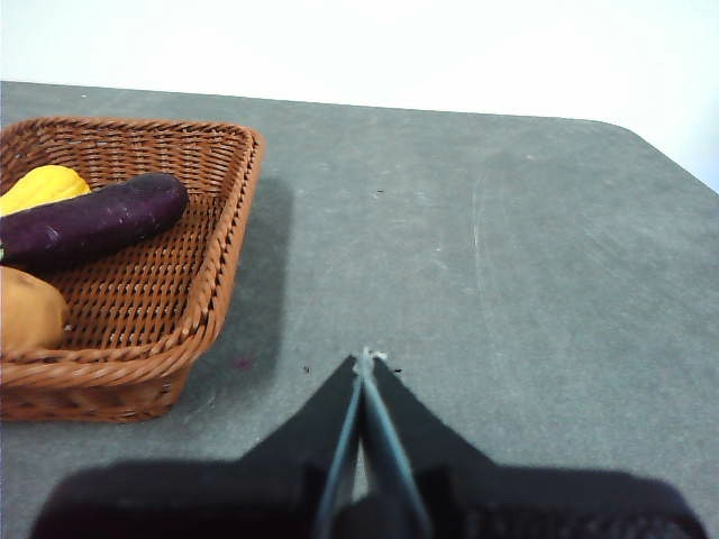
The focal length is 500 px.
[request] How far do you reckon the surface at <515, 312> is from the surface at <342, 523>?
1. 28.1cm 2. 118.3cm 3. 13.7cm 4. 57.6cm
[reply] 1
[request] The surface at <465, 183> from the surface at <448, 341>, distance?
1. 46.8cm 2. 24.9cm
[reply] 2
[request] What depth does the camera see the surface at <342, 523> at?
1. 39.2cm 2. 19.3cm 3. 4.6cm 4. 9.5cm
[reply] 4
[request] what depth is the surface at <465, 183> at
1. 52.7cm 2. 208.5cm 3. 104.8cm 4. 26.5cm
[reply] 1
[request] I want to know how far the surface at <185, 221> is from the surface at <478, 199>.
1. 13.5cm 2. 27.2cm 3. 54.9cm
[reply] 2
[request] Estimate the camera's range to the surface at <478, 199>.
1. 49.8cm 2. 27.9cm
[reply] 1
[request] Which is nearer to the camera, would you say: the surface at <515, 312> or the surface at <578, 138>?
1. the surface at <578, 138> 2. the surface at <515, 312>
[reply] 2
